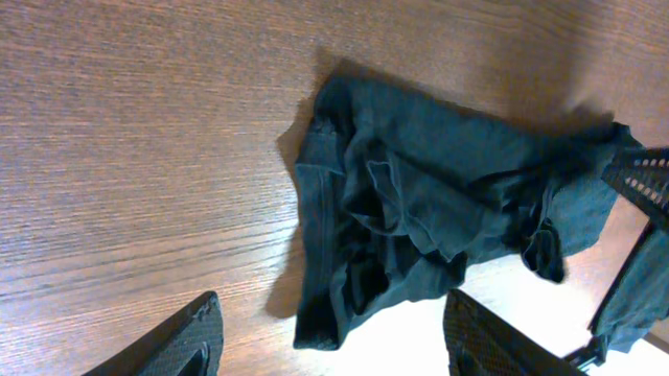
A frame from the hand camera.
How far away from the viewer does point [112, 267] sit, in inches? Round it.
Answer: 7 in from the camera.
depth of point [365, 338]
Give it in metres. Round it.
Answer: The depth is 0.30 m.
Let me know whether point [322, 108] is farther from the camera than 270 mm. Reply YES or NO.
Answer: NO
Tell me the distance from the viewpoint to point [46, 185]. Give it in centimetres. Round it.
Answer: Looks like 15 cm.
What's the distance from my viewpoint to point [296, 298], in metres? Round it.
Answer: 0.25 m or so.
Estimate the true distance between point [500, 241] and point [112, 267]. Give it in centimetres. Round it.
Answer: Somewhere around 30 cm.
